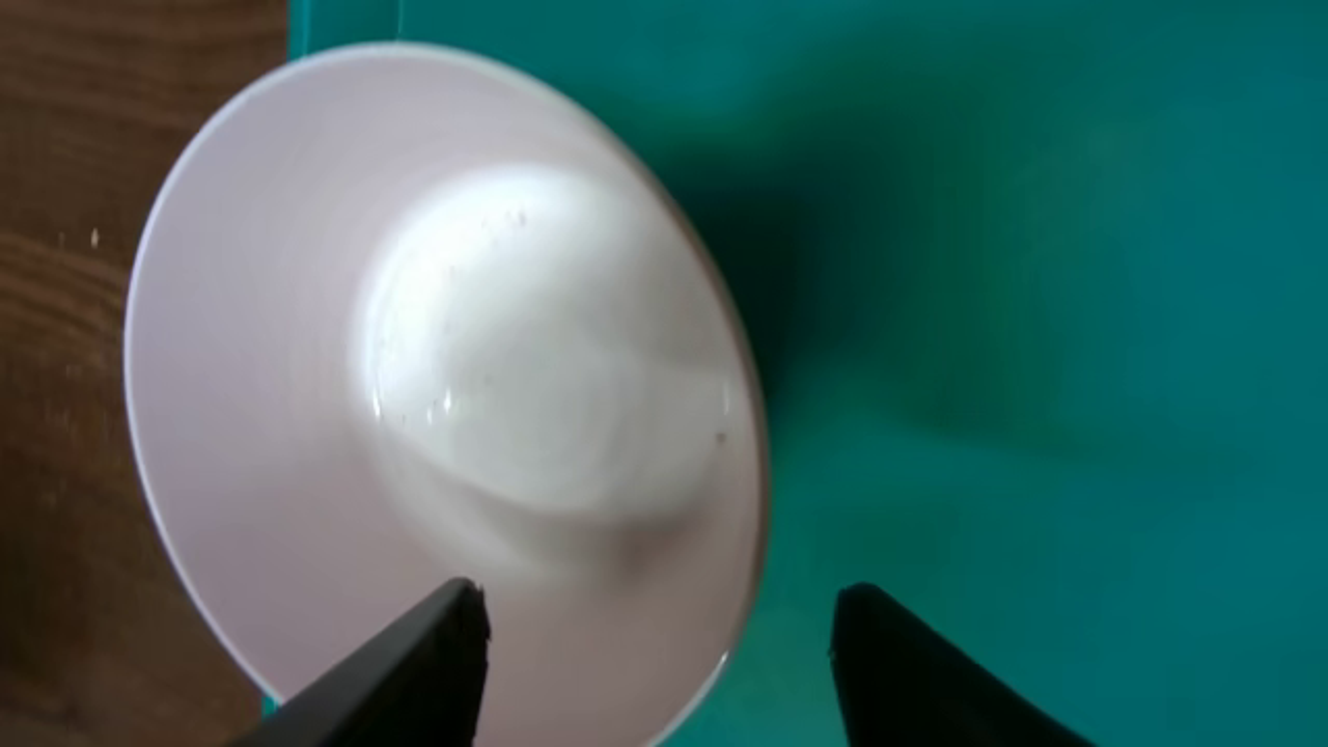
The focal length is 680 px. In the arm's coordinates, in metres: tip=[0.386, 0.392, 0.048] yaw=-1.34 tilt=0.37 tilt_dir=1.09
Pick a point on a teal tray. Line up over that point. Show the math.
Teal tray: at (999, 187)
Where the gripper would land: (724, 493)
Offset right in the image ≈ 0.046 m
Offset up in the image ≈ 0.062 m
Image right, in the arm's axes = (cos(yaw), sin(yaw)) = (cos(-1.34), sin(-1.34)) = (0.229, -0.973)
Image up, in the arm's axes = (-sin(yaw), cos(yaw)) = (0.973, 0.229)
Move = offset right × image right + offset up × image up = 0.046 × (0.229, -0.973) + 0.062 × (0.973, 0.229) = (0.071, -0.031) m
Target = tip + move = (0.386, 0.392) + (0.071, -0.031) = (0.457, 0.361) m
Distance to move = √(0.071² + (-0.031)²) = 0.077 m
Lined up already (within 0.02 m)? 0.077 ≥ 0.02, so no
